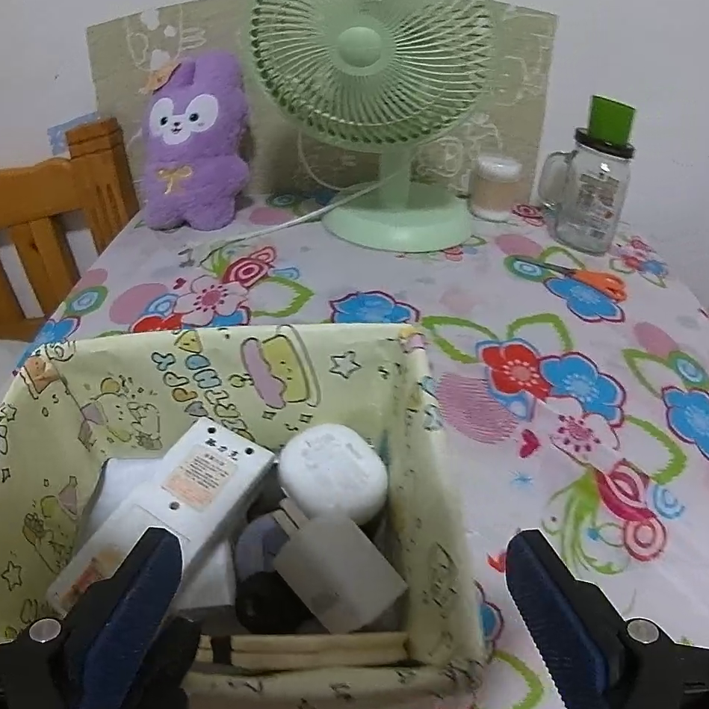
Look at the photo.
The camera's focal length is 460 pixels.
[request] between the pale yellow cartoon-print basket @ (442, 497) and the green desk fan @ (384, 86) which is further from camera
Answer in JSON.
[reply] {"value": "green desk fan"}
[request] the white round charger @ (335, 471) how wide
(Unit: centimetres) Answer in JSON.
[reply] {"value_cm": 5.3}
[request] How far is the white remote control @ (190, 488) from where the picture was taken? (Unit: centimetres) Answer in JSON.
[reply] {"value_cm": 19.5}
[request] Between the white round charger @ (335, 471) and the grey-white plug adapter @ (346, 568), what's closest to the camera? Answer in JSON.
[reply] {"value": "grey-white plug adapter"}
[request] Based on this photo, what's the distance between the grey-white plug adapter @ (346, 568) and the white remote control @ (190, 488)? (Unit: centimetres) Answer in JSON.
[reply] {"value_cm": 7.8}
